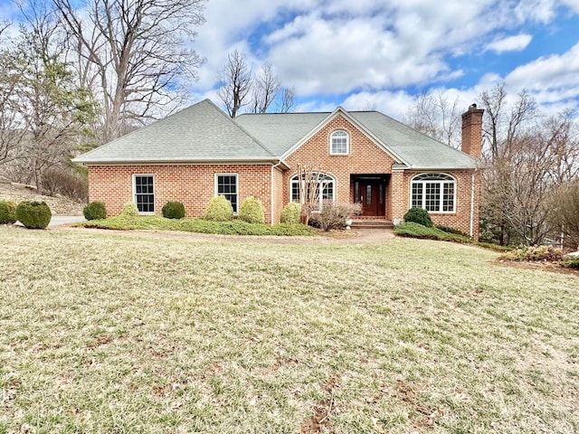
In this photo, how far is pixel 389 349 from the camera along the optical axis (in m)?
3.81

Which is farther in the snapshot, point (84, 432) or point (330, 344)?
point (330, 344)

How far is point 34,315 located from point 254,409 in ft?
10.2

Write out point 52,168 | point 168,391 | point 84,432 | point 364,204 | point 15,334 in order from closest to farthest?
point 84,432, point 168,391, point 15,334, point 364,204, point 52,168

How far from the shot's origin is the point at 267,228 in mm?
12570

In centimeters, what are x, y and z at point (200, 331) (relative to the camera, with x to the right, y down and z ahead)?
(-105, 134, 394)

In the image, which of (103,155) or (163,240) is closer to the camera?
(163,240)

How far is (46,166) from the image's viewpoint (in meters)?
22.7

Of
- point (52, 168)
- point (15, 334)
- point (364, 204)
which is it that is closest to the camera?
point (15, 334)

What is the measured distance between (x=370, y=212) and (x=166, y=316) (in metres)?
16.5

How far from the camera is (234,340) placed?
3.79 m

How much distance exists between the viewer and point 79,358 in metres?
3.26

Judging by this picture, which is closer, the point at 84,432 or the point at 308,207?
the point at 84,432

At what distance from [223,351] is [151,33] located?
3134 cm

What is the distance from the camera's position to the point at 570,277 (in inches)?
283

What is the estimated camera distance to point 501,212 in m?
14.7

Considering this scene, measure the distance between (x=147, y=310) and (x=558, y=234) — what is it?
12032 millimetres

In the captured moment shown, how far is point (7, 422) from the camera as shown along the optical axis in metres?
2.43

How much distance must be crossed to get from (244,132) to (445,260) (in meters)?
9.94

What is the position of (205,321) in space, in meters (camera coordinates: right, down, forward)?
(-1.04, 1.30, 4.18)

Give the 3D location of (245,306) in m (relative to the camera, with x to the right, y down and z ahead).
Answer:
(-0.61, 1.25, 4.70)

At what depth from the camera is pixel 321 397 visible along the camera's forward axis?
9.71 feet

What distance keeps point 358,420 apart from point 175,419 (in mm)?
1436
